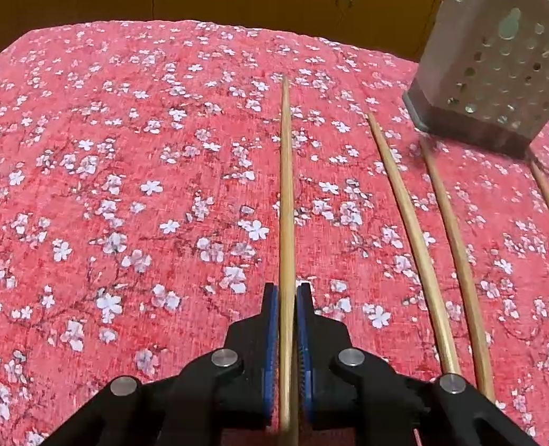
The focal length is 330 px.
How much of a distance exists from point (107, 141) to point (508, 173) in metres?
0.302

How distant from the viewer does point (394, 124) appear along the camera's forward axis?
228 millimetres

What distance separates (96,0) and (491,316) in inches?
61.81

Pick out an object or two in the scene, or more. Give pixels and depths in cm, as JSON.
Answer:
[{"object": "holder", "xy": [500, 65], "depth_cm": 17.5}, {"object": "bench", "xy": [76, 213], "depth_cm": 14.2}]

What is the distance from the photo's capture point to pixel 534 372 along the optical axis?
4.65 inches

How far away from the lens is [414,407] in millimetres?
61

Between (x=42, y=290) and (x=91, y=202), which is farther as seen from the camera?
(x=91, y=202)

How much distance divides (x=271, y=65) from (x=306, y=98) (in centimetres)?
5.4

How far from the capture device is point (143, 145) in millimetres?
176

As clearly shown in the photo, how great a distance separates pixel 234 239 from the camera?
14.7 cm

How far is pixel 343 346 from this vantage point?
81mm

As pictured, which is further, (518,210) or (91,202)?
(518,210)

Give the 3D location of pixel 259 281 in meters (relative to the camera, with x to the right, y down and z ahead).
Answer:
(-0.006, 0.025, 0.136)

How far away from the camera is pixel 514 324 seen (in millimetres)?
136

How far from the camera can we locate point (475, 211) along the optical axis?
0.184m

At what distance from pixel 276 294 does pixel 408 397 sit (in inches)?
2.41

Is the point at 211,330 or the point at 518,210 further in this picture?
the point at 518,210

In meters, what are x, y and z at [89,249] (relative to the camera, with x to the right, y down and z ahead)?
(-0.084, 0.013, 0.132)
